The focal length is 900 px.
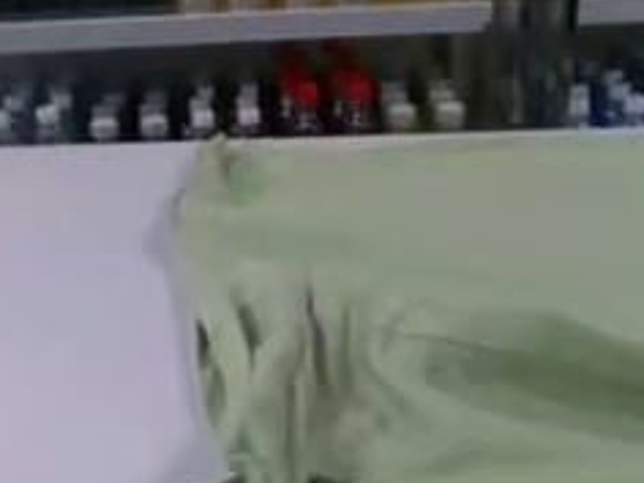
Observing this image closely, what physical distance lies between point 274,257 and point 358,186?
8.7cm

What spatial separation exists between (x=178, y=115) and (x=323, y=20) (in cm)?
28.5

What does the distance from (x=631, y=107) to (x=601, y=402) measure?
1.165m

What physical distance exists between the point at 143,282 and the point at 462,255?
127mm

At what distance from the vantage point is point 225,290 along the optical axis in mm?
324

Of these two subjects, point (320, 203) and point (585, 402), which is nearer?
point (585, 402)

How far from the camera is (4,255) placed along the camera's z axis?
1.210ft

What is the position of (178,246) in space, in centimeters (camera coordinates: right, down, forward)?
(-6.0, 0.2, 37.0)

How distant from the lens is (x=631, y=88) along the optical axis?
1424 mm

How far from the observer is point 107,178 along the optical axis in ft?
1.471

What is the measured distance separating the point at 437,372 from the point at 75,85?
1.302 meters

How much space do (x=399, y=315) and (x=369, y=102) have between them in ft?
3.408

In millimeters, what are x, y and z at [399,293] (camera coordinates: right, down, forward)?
(27, 19, 331)

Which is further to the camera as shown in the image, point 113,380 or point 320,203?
point 320,203

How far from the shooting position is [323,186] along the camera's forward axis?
1.410 feet

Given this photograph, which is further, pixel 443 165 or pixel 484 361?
pixel 443 165

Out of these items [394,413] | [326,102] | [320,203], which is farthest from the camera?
[326,102]

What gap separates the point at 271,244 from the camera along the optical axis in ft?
1.215

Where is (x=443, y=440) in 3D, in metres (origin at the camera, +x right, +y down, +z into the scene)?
(0.035, 0.058, 0.264)

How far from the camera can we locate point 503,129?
4.167ft

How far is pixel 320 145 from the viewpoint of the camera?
1.573ft

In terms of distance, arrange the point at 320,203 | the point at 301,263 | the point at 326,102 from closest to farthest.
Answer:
the point at 301,263, the point at 320,203, the point at 326,102

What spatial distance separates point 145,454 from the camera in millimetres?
248
